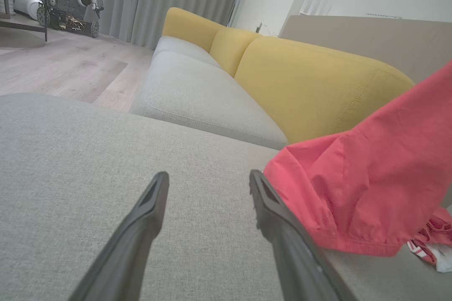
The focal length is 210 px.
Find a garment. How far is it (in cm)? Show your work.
Pixel: (360, 180)
Endpoints: (373, 114), (430, 218)
Size in the image = √((430 - 373)² + (218 - 114)²) = 119 px
Real size ≈ 13.9 cm
Depth = focal length · real size / size in the image = 210 · 13.9 / 119 = 24.5 cm
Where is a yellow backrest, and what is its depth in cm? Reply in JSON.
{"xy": [319, 87], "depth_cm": 72.3}
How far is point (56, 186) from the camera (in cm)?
21.3
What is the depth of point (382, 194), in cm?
24.3
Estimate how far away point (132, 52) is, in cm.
260.3
